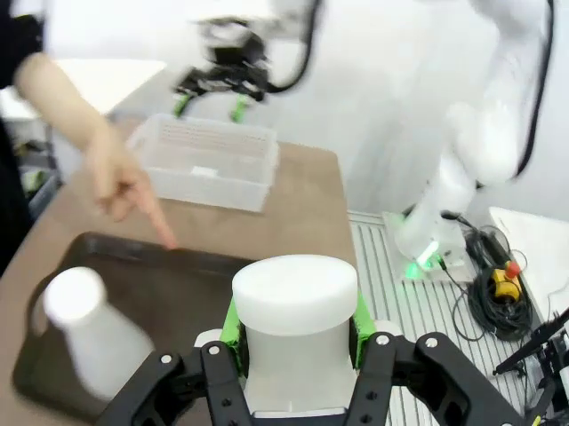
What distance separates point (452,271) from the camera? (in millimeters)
About 789 millimeters
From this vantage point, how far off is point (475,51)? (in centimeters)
About 119.2 centimeters
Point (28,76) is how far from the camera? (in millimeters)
About 365 millimeters
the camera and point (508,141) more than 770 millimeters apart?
No
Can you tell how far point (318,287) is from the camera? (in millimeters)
About 108 millimeters
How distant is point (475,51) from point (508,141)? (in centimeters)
About 103.9 centimeters
